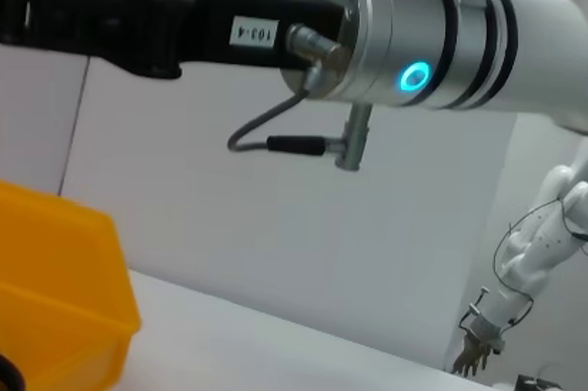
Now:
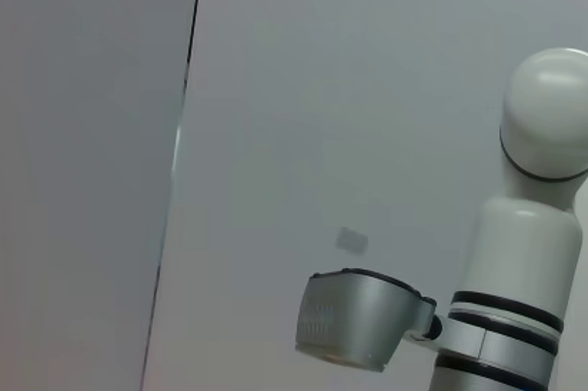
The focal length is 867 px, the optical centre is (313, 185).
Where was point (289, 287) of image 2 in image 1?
[233, 73]
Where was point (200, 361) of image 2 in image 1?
[132, 138]
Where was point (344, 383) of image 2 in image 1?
[280, 177]
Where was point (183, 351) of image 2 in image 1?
[114, 126]
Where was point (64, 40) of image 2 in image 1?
out of view
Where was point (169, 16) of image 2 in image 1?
out of view
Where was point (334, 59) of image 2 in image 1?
out of view
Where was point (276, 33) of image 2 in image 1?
out of view
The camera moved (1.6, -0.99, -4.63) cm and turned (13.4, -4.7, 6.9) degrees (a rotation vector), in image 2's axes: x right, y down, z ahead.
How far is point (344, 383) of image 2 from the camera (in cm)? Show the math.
Same point in image 1: (280, 177)
Lens distortion: small
Corrected for the turn = (280, 177) rotated by (-13.4, 4.7, -6.9) degrees = (363, 383)
Shift in x = 363 - 344 = 19 px
Pixels from centre = 363 - 313 = 50 px
Depth = (focal length * move right - pixels from centre * move ahead) / shift = (867 * 1.6 - 50 * (-4.63)) / 19 = (1387.2 - (-231.5)) / 19 = 1618.7 / 19 = 85.2 cm
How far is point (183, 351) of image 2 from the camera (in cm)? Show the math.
Same point in image 1: (114, 126)
Lens distortion: small
Corrected for the turn = (114, 126) rotated by (-13.4, 4.7, -6.9) degrees = (192, 349)
Shift in x = 192 - 183 = 9 px, too small to triangulate
Estimated depth: about 88.2 cm
